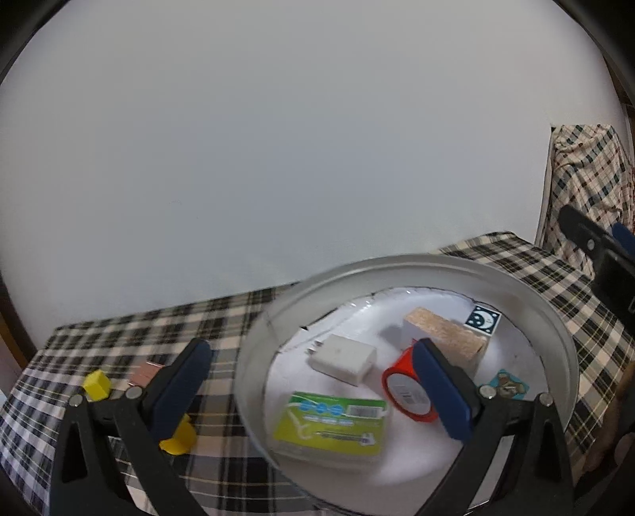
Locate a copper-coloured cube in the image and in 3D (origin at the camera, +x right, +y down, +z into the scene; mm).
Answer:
(145, 371), at (-189, 115, 214)

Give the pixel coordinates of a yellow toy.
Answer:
(179, 437)

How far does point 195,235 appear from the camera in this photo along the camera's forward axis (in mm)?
349

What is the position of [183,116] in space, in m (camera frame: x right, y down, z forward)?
(-0.188, -0.229, 0.269)

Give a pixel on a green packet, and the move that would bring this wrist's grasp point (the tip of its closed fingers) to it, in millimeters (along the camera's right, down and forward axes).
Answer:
(331, 423), offset (14, 63, 4)

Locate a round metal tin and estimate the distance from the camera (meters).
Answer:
[457,264], 0.239 meters

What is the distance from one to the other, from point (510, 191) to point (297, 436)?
0.595m

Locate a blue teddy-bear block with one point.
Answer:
(506, 387)

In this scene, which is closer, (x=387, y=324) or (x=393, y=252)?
(x=387, y=324)

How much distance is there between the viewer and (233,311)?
1.135 ft

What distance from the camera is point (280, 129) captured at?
0.301 meters

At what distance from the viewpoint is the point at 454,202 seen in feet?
1.250

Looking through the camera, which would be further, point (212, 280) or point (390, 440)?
point (212, 280)

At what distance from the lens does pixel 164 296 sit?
378 mm

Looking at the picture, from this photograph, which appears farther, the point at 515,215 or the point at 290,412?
the point at 515,215

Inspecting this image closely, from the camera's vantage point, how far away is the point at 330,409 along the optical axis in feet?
0.476

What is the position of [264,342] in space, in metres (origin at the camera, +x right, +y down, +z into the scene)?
(-0.041, 0.063, 0.208)

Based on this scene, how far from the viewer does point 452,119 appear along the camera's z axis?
311 millimetres

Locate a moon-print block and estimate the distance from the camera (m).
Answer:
[482, 320], 0.181 m

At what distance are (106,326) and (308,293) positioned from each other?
16.64 inches

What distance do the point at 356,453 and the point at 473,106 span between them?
0.533m

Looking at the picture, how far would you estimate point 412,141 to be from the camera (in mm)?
327

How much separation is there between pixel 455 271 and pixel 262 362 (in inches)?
8.92
